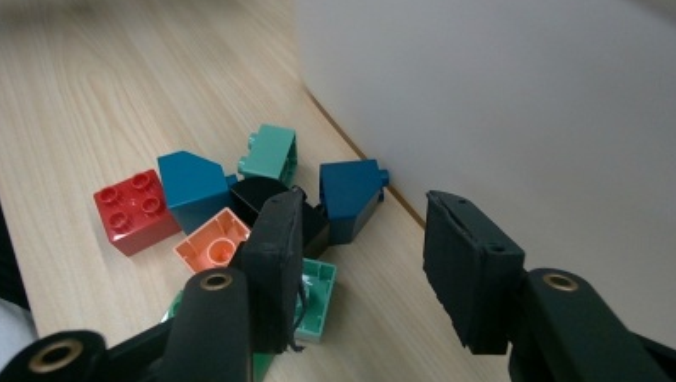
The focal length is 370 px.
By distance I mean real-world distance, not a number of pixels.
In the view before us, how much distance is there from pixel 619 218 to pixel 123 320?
197 mm

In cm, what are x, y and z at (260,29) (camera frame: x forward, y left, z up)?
(28.4, 6.0, 12.5)

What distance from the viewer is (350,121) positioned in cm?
20.6

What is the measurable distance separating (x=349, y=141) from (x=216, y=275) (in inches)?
6.67

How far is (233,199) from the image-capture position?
0.584ft

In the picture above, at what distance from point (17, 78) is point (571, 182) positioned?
0.324m

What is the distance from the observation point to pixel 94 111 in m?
0.234

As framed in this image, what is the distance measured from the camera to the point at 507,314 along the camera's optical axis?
7.4cm

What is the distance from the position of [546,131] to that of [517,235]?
49mm

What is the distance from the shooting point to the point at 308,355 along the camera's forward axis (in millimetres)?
166

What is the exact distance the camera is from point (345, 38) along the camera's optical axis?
0.545ft

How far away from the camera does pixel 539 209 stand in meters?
0.122

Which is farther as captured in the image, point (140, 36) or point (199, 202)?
point (140, 36)

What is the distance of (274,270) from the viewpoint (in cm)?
7.1

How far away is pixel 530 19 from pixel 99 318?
204mm

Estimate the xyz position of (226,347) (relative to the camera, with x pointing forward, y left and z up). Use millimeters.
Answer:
(53, 16, -23)

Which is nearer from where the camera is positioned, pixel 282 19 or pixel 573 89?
pixel 573 89

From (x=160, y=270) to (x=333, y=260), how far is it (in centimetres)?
8.7

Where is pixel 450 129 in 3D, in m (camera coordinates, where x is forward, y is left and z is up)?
(0.137, -0.042, 0.022)

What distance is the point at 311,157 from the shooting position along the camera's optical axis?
224 mm

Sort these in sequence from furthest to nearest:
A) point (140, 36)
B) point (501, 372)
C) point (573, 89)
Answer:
point (140, 36)
point (501, 372)
point (573, 89)

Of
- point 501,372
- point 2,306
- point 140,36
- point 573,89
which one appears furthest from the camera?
point 140,36

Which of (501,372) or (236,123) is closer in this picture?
(501,372)
